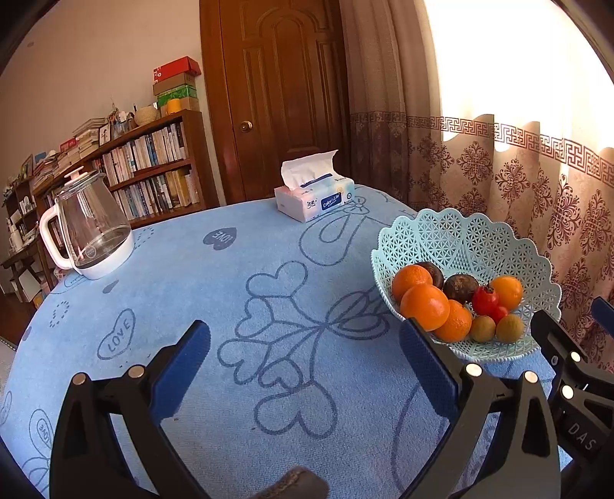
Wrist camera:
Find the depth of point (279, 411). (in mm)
Roughly 147 mm.
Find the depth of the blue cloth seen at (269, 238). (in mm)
Roughly 363 mm.
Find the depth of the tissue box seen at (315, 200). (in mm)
Roughly 390 mm.
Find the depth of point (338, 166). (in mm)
Roughly 1326 mm.
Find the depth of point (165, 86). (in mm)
Roughly 854 mm.
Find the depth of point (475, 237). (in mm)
Roughly 249 mm.
